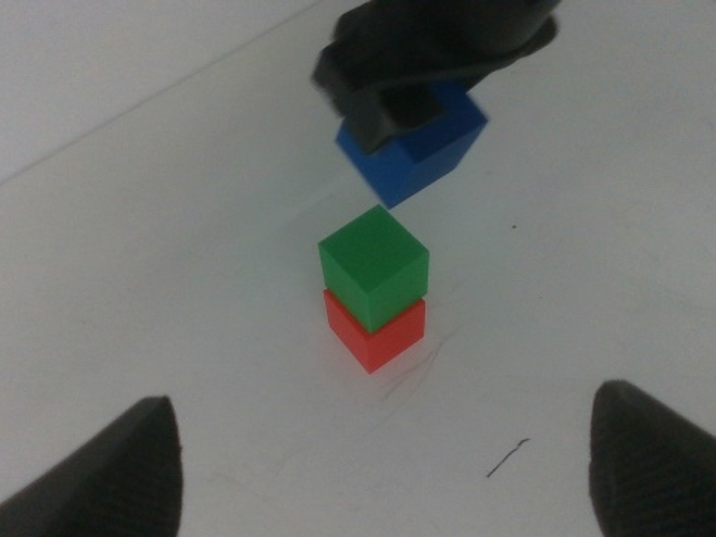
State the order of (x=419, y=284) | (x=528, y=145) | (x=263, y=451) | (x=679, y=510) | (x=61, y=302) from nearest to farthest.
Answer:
1. (x=679, y=510)
2. (x=419, y=284)
3. (x=263, y=451)
4. (x=61, y=302)
5. (x=528, y=145)

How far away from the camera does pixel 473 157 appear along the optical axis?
598 millimetres

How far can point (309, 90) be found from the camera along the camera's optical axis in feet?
2.219

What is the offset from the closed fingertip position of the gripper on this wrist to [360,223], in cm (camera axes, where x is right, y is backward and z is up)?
(-0.5, -29.7, 5.7)

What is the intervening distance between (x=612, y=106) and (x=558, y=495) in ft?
1.201

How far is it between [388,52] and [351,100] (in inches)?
0.90

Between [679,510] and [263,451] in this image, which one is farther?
[263,451]

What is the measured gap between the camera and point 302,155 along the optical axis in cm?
62.4

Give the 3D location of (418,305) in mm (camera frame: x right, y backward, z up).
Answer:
(40, -444, -24)

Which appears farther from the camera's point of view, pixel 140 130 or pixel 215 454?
pixel 140 130

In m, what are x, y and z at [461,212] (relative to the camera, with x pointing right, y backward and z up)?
(0.087, -0.565, 0.047)

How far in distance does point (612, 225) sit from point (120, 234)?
0.414m

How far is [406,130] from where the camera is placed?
0.878ft

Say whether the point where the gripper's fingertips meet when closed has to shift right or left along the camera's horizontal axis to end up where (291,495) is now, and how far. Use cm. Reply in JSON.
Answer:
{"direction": "left", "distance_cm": 5.0}

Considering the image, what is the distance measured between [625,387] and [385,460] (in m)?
0.356

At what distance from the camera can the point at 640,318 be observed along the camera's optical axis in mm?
490

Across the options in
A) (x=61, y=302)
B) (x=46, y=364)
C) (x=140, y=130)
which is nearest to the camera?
(x=46, y=364)

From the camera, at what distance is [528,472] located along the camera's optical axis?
435 mm

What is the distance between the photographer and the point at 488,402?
1.529 feet

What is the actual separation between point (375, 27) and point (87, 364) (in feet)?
1.215

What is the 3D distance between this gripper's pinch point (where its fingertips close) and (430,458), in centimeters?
34.5

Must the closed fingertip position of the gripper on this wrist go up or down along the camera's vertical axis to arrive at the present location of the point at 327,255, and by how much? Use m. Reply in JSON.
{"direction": "up", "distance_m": 0.037}

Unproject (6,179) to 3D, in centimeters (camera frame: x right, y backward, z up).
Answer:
(-31.2, -61.2, 7.9)

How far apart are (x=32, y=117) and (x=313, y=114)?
0.245 meters

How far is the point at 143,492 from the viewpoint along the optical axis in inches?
4.01

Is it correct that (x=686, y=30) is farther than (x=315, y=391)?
Yes

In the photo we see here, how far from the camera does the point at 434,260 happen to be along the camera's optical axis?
54.0cm
